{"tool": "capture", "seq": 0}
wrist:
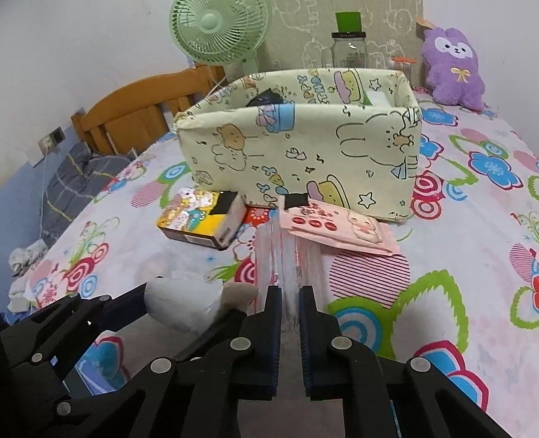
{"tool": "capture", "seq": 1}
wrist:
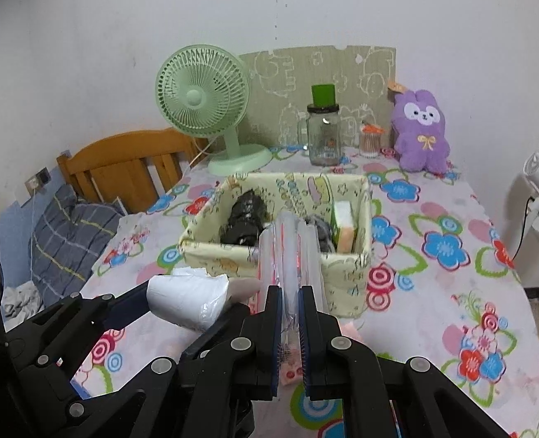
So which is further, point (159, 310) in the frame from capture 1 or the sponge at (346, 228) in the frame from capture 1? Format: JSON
{"answer": "sponge at (346, 228) in the frame from capture 1"}
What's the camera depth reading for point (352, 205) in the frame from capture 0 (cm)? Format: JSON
{"answer_cm": 19.0}
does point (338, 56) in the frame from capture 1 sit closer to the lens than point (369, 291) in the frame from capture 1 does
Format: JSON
{"answer": false}
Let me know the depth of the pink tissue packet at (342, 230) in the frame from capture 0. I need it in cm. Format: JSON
{"answer_cm": 16.5}
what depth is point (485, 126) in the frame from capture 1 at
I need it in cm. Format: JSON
{"answer_cm": 47.8}
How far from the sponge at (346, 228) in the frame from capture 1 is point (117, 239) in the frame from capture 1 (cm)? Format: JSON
{"answer_cm": 63.2}
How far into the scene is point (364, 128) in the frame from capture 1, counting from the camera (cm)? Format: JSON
{"answer_cm": 53.2}
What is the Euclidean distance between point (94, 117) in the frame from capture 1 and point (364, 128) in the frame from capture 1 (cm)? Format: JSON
{"answer_cm": 100.8}
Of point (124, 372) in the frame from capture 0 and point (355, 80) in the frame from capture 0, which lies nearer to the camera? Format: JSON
{"answer": "point (124, 372) in the frame from capture 0"}
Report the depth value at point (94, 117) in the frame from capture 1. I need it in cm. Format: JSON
{"answer_cm": 80.7}
